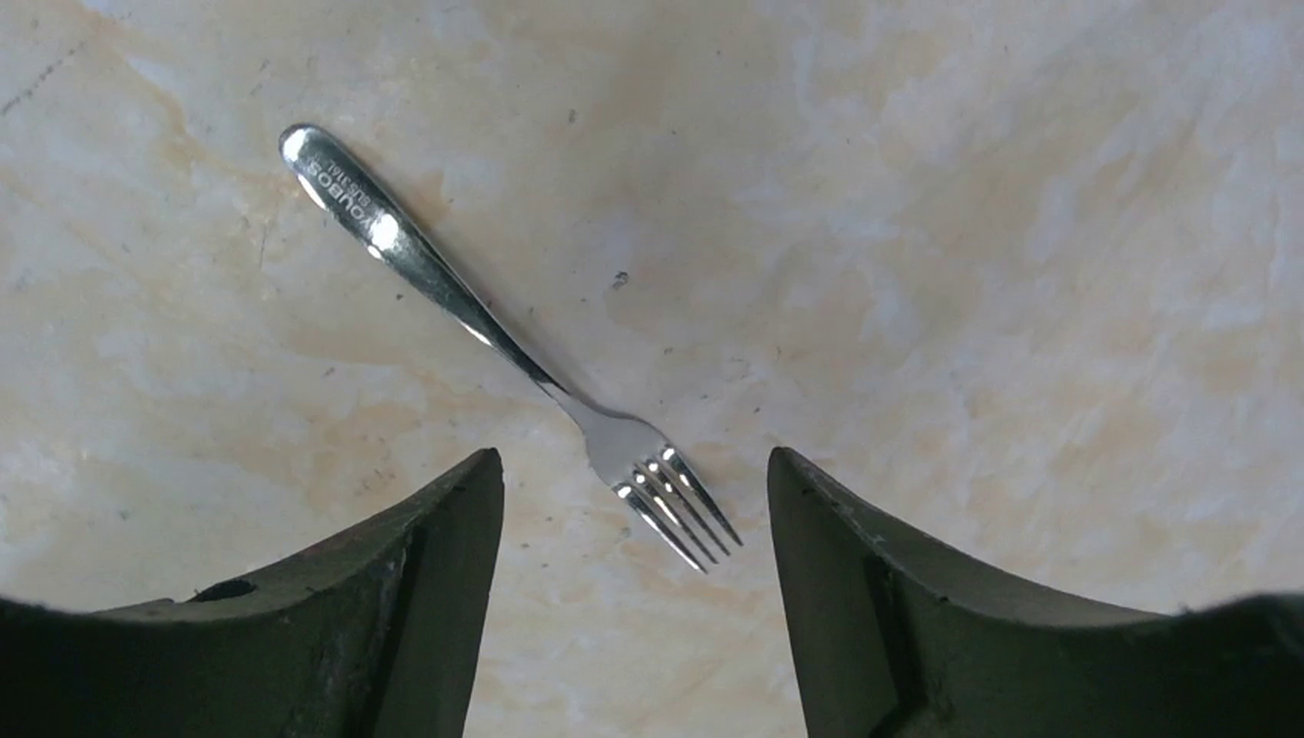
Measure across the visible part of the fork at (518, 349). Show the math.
Physical size ≈ 17.7 cm
Edge pixels: (288, 129), (728, 549)
Size in the image = √((728 − 288)² + (549 − 129)²) = 608 px
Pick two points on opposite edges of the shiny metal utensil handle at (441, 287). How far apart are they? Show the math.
Physical size ≈ 9.4 cm
Edge pixels: (285, 131), (550, 396)
Size in the image = √((550 − 285)² + (396 − 131)²) = 375 px
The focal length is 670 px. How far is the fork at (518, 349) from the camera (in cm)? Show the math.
Distance = focal length × physical size ÷ size in the image = 670 × 17.7 ÷ 608 = 19.5 cm
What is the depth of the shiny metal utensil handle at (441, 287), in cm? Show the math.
Distance = focal length × physical size ÷ size in the image = 670 × 9.4 ÷ 375 = 16.8 cm
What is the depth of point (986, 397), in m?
0.22
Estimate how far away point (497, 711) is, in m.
0.23
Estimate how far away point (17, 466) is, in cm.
17.4
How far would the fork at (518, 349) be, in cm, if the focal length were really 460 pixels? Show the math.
Distance = focal length × physical size ÷ size in the image = 460 × 17.7 ÷ 608 = 13.4 cm
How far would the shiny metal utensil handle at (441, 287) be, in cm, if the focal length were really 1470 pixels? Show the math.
Distance = focal length × physical size ÷ size in the image = 1470 × 9.4 ÷ 375 = 36.8 cm
